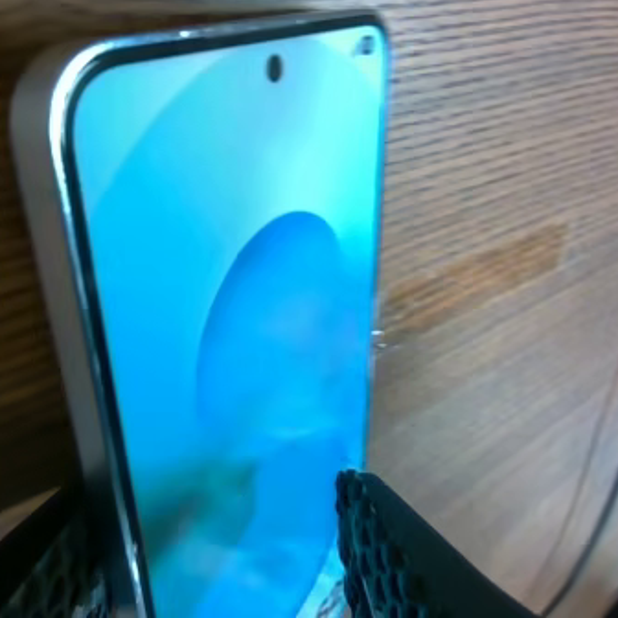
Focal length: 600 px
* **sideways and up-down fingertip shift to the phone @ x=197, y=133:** Left 0.2 inches and up 2.2 inches
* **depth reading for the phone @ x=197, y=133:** 2.9 inches
